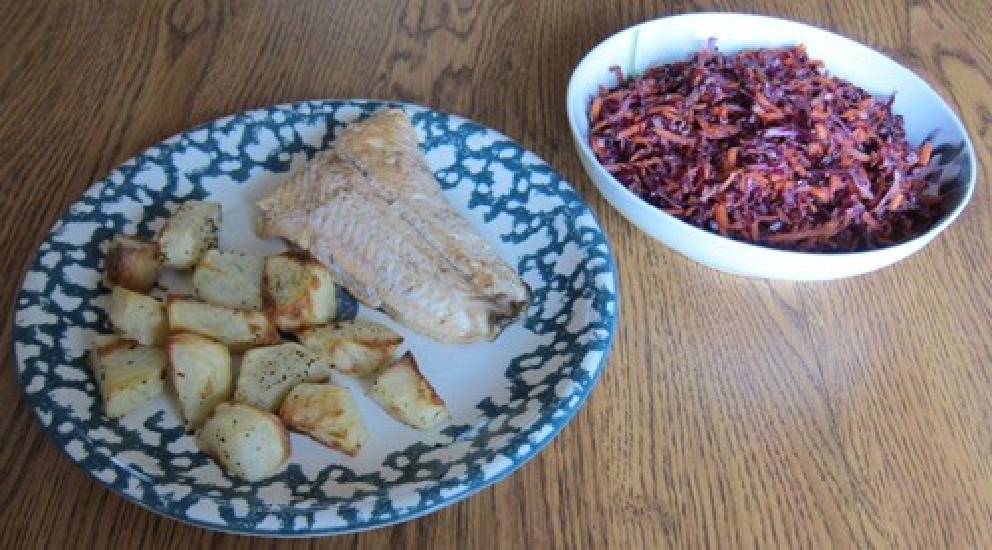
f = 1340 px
**Question:** Please report the distance between the lens and the roasted potato cube at column 221, row 322.
[A] 28.6 centimetres
[B] 56.1 centimetres
[C] 14.6 centimetres
**Answer:** [B] 56.1 centimetres

**Question:** quick q: the shredded red cabbage farther from cam than the white ceramic plate?
[A] No
[B] Yes
**Answer:** [B] Yes

**Question:** ok so the spot at pixel column 308, row 189 and the white ceramic bowl, which one is further away from the camera in this shot
[A] the spot at pixel column 308, row 189
[B] the white ceramic bowl
**Answer:** [B] the white ceramic bowl

**Question:** What distance is there between the shredded red cabbage at column 764, row 149 and the cooked fish fillet at column 395, row 235?
[A] 18.1 centimetres
[B] 12.3 centimetres
[C] 5.6 centimetres
[D] 8.3 centimetres
**Answer:** [A] 18.1 centimetres

